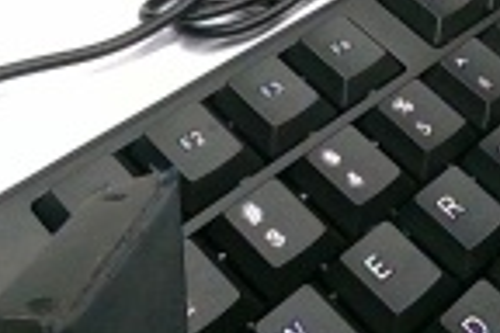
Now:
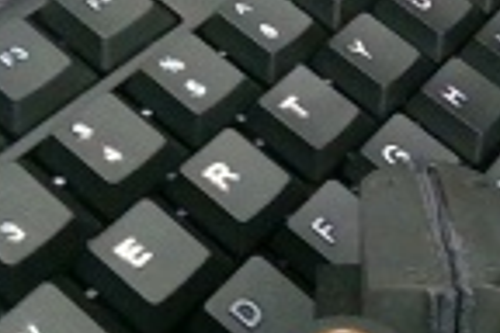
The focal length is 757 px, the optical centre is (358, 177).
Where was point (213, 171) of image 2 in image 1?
[442, 202]
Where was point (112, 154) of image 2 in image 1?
[356, 179]
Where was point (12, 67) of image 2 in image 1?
[271, 98]
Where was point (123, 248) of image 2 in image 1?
[368, 262]
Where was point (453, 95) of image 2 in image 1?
out of view
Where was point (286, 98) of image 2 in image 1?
out of view
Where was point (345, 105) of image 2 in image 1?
out of view
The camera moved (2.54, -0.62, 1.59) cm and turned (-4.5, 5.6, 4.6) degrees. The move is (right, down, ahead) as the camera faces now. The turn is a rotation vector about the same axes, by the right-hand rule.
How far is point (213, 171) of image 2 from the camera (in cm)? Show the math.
Same point in image 1: (442, 202)
Lens distortion: small
With the camera's turn undone = (442, 202) rotated by (4.5, -5.6, -4.6) degrees = (367, 139)
Parallax in x = 367 - 213 = 154 px
Pixels from centre = 367 - 358 = 9 px
Depth = (focal length · move right - pixels from centre · move ahead) / parallax = (757 · 2.54 - 9 · 1.59) / 154 = (1922.78 - 14.31) / 154 = 1908.47 / 154 = 12.4 cm
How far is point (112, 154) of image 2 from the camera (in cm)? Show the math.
Same point in image 1: (356, 179)
Lens distortion: small
With the camera's turn undone = (356, 179) rotated by (4.5, -5.6, -4.6) degrees = (279, 122)
Parallax in x = 279 - 112 = 167 px
Pixels from centre = 279 - 358 = -79 px
Depth = (focal length · move right - pixels from centre · move ahead) / parallax = (757 · 2.54 - (-79) · 1.59) / 167 = (1922.78 - (-125.61)) / 167 = 2048.39 / 167 = 12.3 cm
